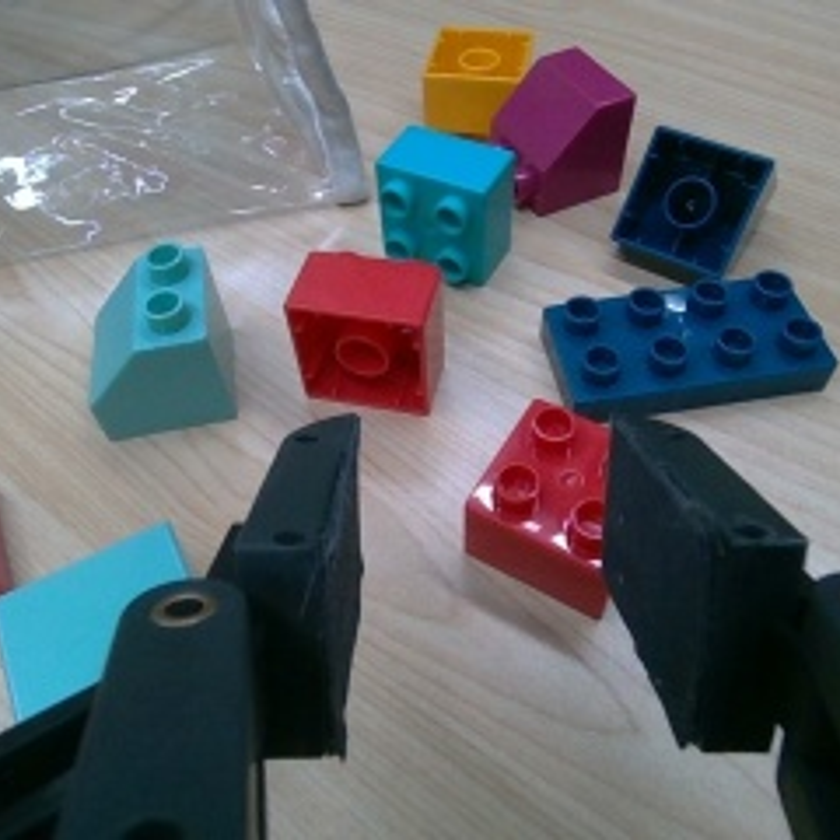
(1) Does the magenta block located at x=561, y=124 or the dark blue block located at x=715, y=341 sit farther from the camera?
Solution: the magenta block
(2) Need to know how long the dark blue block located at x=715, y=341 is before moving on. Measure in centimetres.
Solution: It's about 6.3cm long.
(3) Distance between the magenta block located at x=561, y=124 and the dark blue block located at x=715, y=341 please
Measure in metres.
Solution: Around 0.080m.
